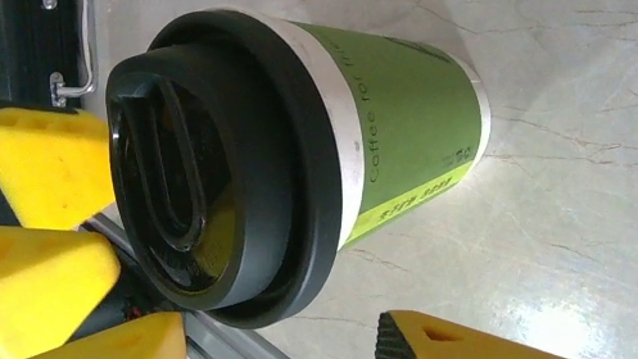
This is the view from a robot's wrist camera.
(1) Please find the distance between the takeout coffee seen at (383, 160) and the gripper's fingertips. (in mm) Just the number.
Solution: 58
